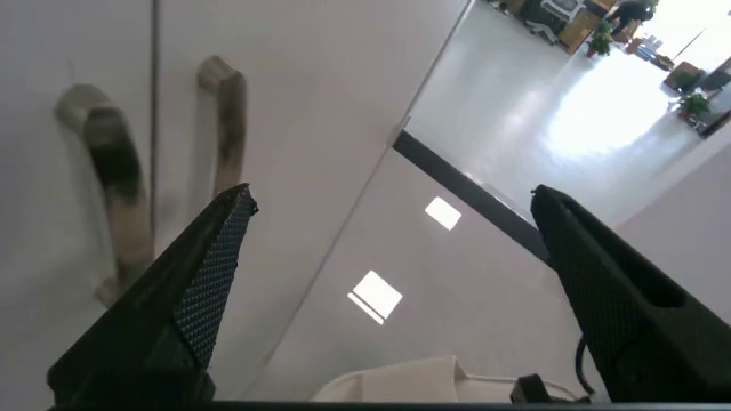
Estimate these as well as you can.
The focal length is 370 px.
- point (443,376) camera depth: 293 mm.
